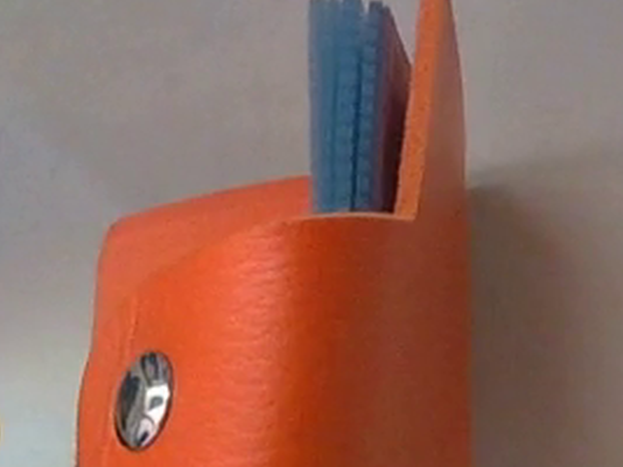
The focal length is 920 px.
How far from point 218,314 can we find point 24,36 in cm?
25.2

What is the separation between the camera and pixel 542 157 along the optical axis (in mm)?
158

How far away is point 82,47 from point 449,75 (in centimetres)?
19.4

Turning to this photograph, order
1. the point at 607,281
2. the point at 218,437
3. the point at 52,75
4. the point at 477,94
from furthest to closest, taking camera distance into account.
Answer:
the point at 52,75 > the point at 477,94 > the point at 607,281 > the point at 218,437

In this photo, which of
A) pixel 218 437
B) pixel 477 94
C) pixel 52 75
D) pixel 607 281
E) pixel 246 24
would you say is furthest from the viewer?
pixel 52 75

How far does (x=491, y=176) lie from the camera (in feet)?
0.55

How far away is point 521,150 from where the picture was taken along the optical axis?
162mm

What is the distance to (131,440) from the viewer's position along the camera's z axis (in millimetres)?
95

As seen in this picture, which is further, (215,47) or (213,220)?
(215,47)

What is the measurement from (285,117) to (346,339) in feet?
0.43

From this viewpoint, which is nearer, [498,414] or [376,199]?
[376,199]

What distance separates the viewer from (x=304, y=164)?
0.20 metres

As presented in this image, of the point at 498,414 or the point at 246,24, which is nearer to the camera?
the point at 498,414

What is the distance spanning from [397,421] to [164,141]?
0.563ft

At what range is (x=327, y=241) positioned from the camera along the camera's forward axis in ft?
0.28

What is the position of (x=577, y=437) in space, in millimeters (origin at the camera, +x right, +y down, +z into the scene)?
(45, 34, 149)

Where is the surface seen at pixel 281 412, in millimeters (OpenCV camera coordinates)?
(-3, 17, 84)

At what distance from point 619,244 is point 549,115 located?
1.02 inches

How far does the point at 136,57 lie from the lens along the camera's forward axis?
0.26 m

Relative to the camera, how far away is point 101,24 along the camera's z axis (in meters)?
0.28

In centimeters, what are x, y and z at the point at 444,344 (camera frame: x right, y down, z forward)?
(1.5, 1.2, 10.1)

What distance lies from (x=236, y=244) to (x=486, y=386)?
88 millimetres

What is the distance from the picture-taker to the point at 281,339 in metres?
0.09
